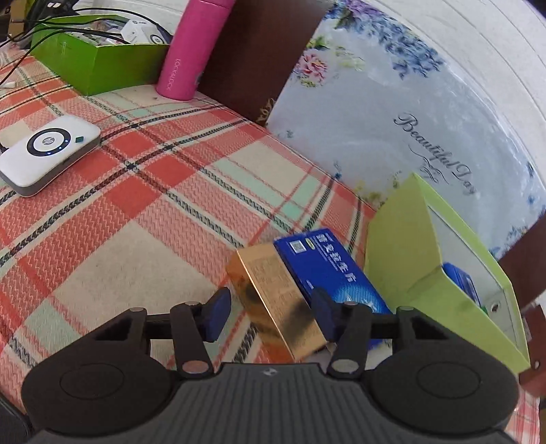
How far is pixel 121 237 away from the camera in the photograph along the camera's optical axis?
0.485 ft

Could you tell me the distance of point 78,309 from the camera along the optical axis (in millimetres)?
106

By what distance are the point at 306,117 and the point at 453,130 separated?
217mm

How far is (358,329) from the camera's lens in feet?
0.261

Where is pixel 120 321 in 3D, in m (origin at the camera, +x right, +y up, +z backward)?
(-0.056, -0.034, -0.079)

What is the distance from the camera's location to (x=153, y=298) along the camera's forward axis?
13.6 cm

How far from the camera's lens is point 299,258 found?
182 mm

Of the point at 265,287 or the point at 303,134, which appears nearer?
the point at 265,287

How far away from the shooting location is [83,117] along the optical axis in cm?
19.4

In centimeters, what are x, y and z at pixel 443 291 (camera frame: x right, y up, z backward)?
(12.4, -4.3, -14.6)

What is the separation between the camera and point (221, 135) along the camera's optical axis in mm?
286

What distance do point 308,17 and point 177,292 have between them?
364 millimetres

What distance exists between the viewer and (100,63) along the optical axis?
0.660ft

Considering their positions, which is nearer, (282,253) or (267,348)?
(267,348)

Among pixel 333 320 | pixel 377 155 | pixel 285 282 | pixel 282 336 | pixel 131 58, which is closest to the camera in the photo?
pixel 333 320

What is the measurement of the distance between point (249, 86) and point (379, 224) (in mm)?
270

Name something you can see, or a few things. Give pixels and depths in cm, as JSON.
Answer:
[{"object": "checked cloth", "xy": [119, 222], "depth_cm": 15.3}, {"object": "light green box", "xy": [403, 252], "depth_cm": 19.5}, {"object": "blue box", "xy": [327, 269], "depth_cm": 18.4}, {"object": "gold box", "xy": [276, 301], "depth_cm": 15.0}]

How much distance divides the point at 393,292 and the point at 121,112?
0.322m
